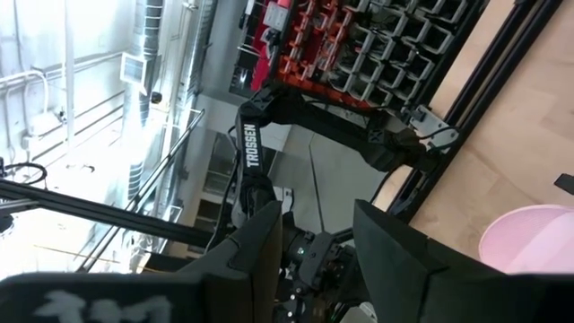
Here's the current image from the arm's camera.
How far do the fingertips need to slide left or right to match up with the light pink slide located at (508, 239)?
0.188 meters right

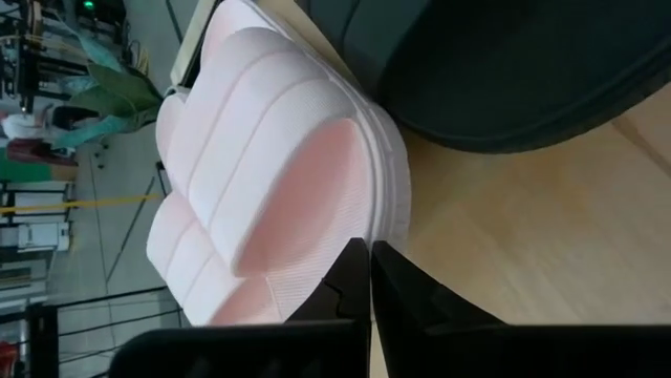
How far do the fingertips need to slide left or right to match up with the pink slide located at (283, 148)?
0.034 meters left

